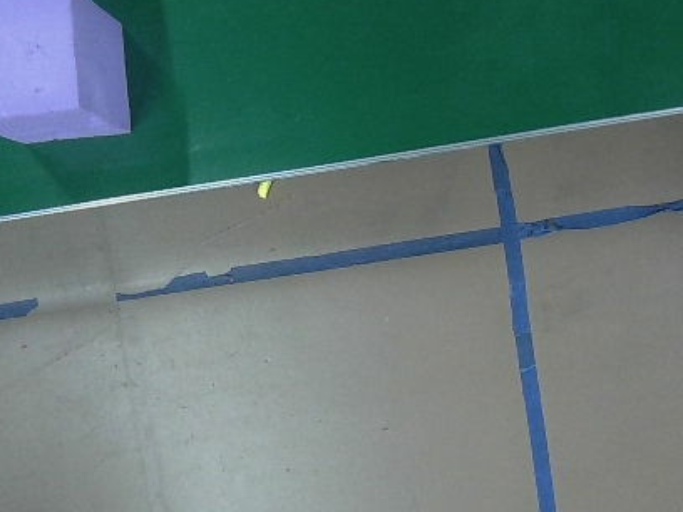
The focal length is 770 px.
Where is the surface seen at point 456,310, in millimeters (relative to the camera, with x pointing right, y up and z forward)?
(71, -34, 477)

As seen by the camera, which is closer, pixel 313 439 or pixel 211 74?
pixel 211 74

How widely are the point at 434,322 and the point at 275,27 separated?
0.196 metres

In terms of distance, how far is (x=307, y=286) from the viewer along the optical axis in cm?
48.5

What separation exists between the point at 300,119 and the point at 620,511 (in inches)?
12.12

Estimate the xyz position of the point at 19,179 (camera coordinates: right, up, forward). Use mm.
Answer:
(-172, 40, 422)

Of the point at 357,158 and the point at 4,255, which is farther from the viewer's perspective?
the point at 4,255

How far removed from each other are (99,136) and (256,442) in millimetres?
209

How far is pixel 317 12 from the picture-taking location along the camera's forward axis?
0.410m

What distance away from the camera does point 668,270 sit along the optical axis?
0.466 metres

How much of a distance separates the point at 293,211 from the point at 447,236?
97mm

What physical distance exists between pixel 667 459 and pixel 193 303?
0.311m

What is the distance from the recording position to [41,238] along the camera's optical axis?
0.500 meters

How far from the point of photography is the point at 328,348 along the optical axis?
1.589 feet

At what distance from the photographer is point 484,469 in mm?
477

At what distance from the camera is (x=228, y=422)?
0.491 meters

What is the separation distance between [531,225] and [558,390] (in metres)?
0.104

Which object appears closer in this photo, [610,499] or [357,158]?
[357,158]

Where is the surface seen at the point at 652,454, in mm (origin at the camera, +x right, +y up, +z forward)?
(192, -123, 468)

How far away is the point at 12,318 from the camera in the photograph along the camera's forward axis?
0.502m

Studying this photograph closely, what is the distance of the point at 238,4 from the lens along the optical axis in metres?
0.414
